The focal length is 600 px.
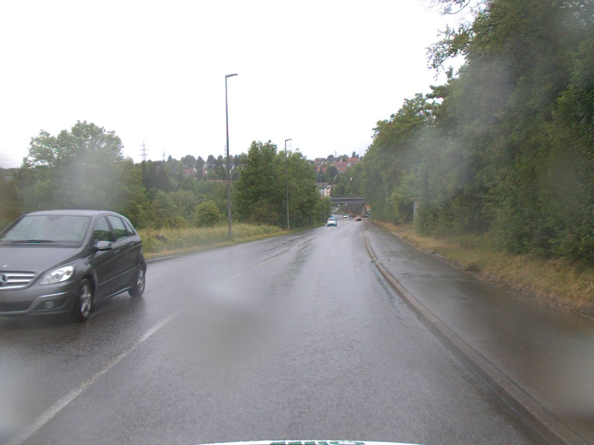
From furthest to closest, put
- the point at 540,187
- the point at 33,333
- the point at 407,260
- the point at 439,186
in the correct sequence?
the point at 439,186
the point at 407,260
the point at 540,187
the point at 33,333

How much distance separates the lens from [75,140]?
60.1 m

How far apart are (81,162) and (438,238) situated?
43788 mm

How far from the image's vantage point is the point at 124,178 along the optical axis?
200 ft

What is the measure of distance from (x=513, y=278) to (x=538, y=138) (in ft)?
9.21

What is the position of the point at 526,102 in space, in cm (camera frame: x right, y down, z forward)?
(483, -240, 1267)

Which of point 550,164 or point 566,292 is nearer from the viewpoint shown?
point 566,292

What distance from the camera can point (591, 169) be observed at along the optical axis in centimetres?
1051

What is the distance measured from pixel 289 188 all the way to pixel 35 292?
2343 inches

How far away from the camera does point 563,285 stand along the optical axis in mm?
10364

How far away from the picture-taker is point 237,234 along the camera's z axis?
41765mm

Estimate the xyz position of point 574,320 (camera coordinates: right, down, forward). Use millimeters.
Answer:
(4402, 1492, 9620)

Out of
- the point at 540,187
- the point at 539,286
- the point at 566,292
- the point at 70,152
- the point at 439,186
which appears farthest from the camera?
the point at 70,152

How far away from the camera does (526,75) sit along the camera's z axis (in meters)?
12.9

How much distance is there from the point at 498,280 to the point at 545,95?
154 inches

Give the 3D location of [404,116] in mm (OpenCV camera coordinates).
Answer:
(12432, -11695, 69896)

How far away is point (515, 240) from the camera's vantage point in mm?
14656

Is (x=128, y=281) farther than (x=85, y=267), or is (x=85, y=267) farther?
(x=128, y=281)

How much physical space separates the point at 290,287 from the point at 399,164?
48.8 meters

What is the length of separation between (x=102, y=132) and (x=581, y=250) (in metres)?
57.5

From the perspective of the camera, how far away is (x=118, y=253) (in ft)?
34.1

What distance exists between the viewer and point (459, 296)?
10.9 m

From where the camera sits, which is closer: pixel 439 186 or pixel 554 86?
pixel 554 86
